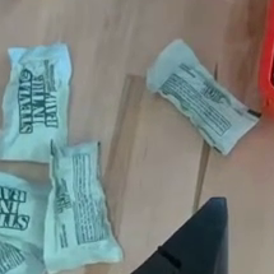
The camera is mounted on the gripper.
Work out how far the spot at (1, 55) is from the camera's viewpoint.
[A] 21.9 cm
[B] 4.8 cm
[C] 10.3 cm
A
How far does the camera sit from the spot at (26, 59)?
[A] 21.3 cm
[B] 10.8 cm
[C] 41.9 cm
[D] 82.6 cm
A
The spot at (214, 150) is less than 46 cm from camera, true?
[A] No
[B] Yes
B
